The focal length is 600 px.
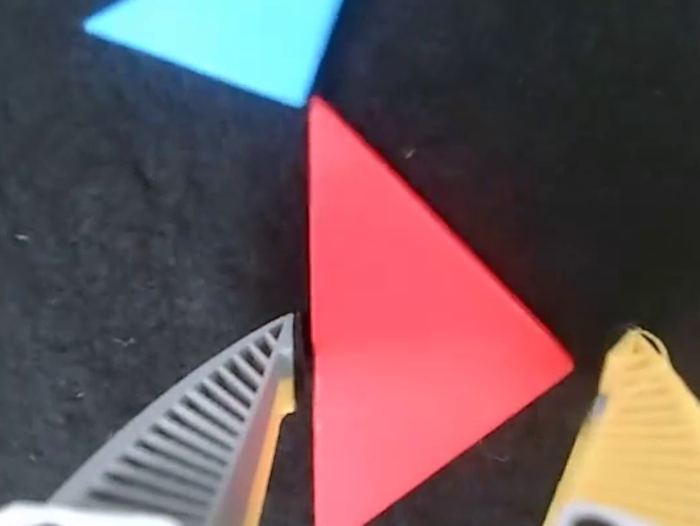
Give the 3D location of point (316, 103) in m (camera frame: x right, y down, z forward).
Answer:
(-0.005, -0.026, 0.095)

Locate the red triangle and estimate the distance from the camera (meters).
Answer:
(411, 328), 0.110 meters

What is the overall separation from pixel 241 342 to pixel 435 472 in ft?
0.167

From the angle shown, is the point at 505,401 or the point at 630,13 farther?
the point at 505,401

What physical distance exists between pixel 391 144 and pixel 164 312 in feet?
0.170

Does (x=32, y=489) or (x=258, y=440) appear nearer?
(x=258, y=440)

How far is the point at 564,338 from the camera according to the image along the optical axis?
0.115 m

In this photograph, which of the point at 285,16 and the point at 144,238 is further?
the point at 144,238

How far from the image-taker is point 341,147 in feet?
0.322

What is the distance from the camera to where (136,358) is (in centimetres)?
11.5

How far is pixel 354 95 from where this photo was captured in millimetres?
95

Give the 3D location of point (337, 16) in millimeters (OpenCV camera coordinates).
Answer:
(-2, -38, 90)

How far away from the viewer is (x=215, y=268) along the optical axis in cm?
10.8

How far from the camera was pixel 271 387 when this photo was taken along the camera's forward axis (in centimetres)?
10.3

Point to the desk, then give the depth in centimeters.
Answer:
[81, 222], 10.3 centimeters

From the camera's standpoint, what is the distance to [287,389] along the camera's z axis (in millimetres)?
108

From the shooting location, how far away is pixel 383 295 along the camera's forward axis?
0.108 meters

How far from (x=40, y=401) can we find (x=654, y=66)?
126 mm

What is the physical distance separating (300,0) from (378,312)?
0.177 feet
